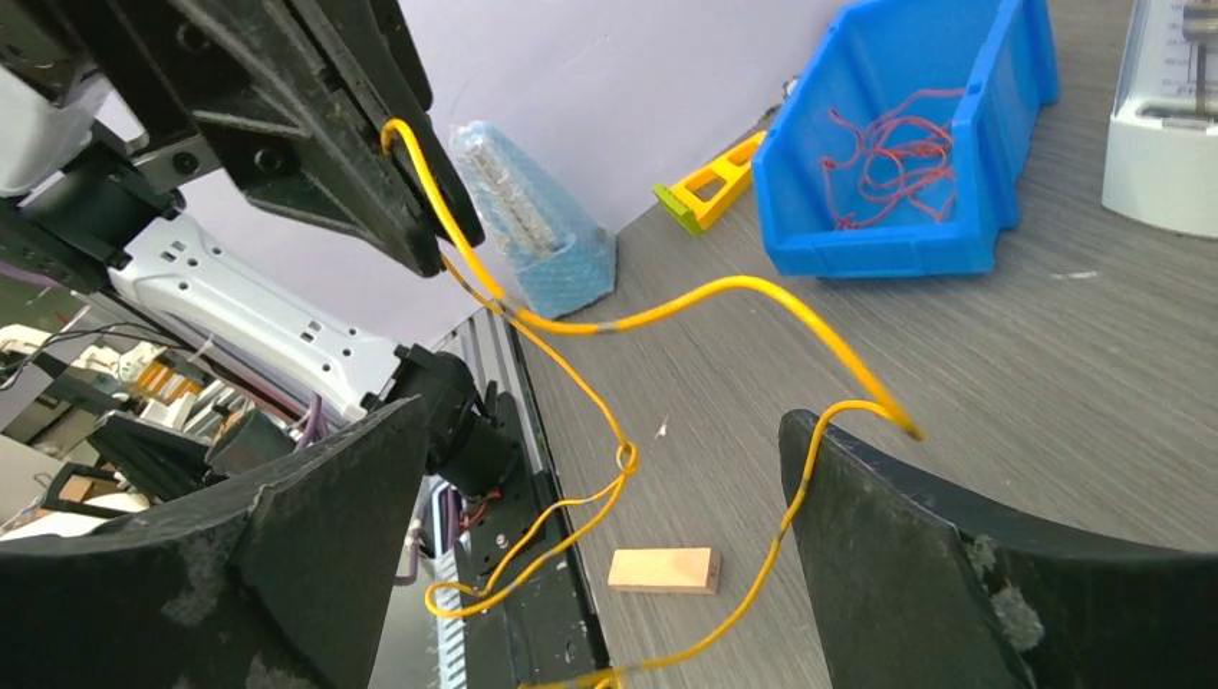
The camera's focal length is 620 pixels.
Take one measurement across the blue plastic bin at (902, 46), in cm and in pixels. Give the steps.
Physical size ≈ 18.9 cm
Edge pixels: (766, 139), (1030, 139)
Size in the image = 1030 - 766 = 264 px
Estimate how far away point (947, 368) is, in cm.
38.8
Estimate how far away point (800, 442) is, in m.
0.132
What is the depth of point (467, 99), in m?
0.691
